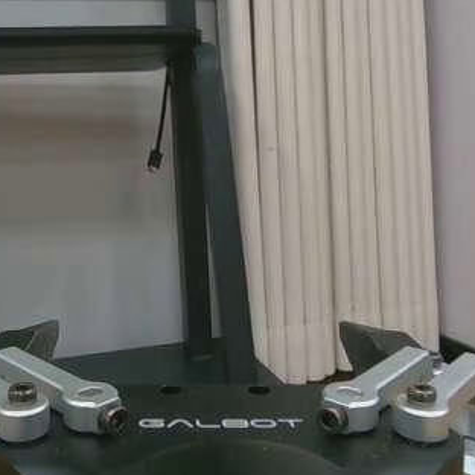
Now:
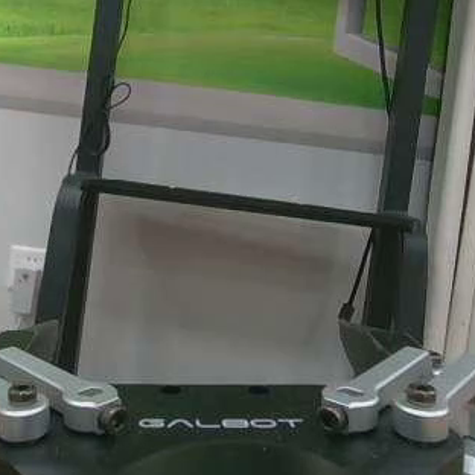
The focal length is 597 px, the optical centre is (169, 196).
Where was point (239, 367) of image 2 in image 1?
[59, 256]
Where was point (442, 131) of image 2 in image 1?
out of view
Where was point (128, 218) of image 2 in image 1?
out of view
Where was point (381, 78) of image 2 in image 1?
out of view
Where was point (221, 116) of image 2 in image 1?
out of view
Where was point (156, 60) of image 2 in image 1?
out of view
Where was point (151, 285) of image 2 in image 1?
out of view
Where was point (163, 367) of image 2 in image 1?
out of view
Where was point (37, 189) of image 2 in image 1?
out of view
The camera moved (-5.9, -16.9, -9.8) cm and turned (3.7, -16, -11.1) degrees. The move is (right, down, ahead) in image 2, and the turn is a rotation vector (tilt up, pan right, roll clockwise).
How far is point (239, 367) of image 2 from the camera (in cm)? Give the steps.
In image 1: (59, 256)
Lens distortion: small
Without the rotation = (59, 256) rotated by (-3.7, 16, 11.1) degrees = (213, 288)
Parallax in y = 288 - 367 = -79 px
Pixels from centre = 288 - 196 = 92 px
Depth = (focal length · move down - pixels from centre · move ahead) / parallax = (597 · (-16.9) - 92 · (-9.8)) / (-79) = (-10089.3 - (-901.6)) / (-79) = -9187.7 / (-79) = 116.3 cm
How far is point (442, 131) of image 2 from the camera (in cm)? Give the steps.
In image 1: out of view, so can't triangulate
Depth by eye ≈ 102.5 cm
